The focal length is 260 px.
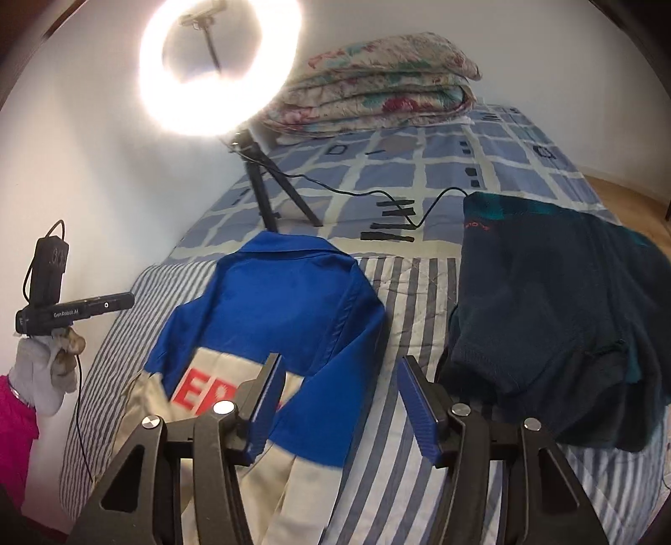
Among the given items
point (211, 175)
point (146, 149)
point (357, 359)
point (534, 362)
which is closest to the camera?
point (534, 362)

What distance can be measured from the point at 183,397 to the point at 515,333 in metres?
0.341

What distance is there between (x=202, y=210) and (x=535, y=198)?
853 mm

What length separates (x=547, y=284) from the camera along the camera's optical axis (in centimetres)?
16.3

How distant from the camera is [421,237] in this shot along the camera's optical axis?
0.349 metres

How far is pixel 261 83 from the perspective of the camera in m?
0.255

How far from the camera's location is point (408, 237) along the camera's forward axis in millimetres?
359

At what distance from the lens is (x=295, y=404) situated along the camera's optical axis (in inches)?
8.20

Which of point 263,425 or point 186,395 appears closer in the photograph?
point 263,425

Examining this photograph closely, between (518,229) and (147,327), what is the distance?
22.59 inches

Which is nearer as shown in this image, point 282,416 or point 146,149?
point 282,416

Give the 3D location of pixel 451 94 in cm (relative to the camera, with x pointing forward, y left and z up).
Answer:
(57.4, -36.2, 62.3)

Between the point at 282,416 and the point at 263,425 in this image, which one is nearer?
the point at 263,425

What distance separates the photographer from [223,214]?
1.982ft

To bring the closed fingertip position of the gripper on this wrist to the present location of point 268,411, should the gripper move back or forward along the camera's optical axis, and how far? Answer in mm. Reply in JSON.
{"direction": "back", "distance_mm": 47}

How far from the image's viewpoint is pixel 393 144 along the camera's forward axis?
0.609 metres

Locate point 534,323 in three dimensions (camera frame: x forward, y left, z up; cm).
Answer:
(15.3, -15.0, -2.4)

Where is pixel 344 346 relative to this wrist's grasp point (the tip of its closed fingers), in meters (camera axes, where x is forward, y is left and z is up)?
(0.123, -0.006, -0.018)

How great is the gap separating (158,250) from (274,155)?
0.527m

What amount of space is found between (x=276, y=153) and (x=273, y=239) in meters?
0.639

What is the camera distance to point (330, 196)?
49.9 centimetres

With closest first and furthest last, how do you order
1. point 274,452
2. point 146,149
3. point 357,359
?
point 274,452 → point 357,359 → point 146,149

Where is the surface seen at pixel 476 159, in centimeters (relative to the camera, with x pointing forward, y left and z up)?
(46.8, -31.7, 30.2)

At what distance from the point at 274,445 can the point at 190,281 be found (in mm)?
357

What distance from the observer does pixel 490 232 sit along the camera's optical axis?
0.216m

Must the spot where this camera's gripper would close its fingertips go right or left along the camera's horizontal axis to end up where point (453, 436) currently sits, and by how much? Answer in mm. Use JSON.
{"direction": "right", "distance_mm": 34}

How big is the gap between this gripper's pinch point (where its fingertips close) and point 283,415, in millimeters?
113
